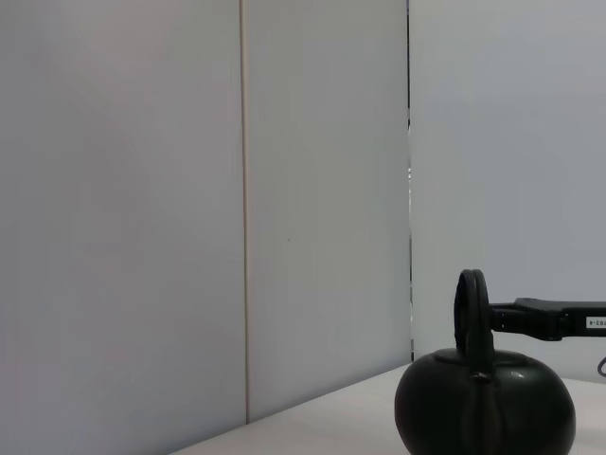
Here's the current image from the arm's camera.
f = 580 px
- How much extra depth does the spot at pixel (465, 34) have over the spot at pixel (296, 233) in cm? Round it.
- 16 centimeters
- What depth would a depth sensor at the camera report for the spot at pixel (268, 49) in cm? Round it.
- 69 centimeters
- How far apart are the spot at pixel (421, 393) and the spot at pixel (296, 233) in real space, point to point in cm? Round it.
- 35 centimeters
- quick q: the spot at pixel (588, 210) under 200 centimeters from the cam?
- Yep
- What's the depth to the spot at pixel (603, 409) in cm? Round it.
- 69 centimeters
